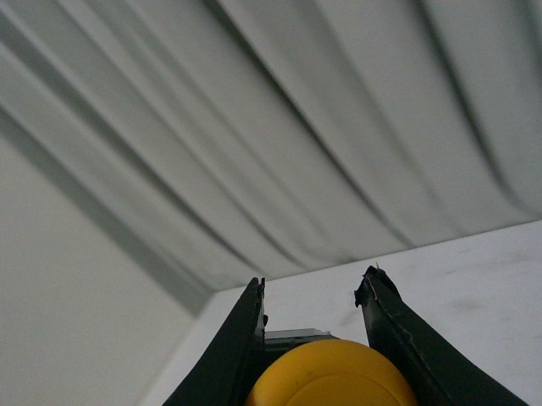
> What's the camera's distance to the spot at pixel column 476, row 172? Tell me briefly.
I'd say 393 mm.
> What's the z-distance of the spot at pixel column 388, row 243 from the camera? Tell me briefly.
About 550 mm.
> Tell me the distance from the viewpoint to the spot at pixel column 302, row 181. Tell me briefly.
Close to 516 mm.
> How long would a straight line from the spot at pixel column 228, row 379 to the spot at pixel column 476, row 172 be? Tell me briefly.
roughly 420 mm
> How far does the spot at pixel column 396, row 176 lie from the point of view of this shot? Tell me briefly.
The depth is 446 mm.
